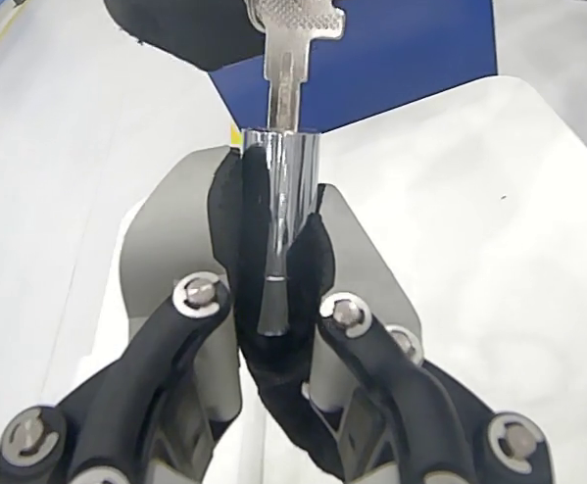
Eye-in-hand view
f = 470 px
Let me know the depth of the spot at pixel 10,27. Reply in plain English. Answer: The camera is 403 centimeters from the spot at pixel 10,27.
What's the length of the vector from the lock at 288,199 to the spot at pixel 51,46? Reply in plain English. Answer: 390 centimeters or so.
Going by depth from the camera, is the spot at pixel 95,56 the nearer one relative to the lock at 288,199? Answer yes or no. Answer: no
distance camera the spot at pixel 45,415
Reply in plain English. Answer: Its depth is about 7 centimeters.
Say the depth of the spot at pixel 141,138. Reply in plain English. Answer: It's about 201 centimeters away.
